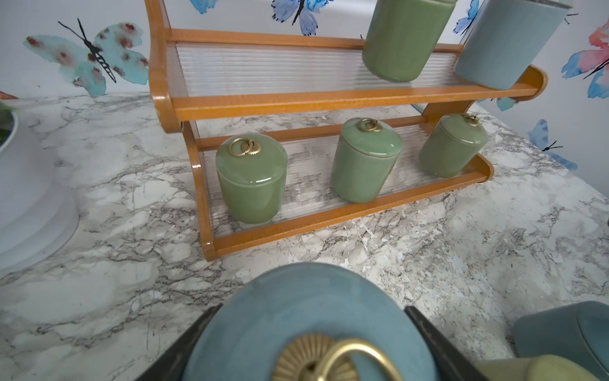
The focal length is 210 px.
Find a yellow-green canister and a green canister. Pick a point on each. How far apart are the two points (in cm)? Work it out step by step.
Yellow-green canister: pixel (250, 156), depth ≈ 21.5 cm
Green canister: pixel (457, 138), depth ≈ 32.1 cm
Offset across the image ≈ 28.6 cm
Depth offset = 32.1 - 21.5 = 10.6 cm
Distance = sqrt(offset across the image^2 + depth offset^2) = sqrt(28.6^2 + 10.6^2) = 30.5 cm
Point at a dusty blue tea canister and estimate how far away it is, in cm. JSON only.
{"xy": [309, 312], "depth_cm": 6.4}
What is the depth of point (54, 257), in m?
0.225
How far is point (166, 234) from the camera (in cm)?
25.8
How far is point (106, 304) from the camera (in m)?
0.209
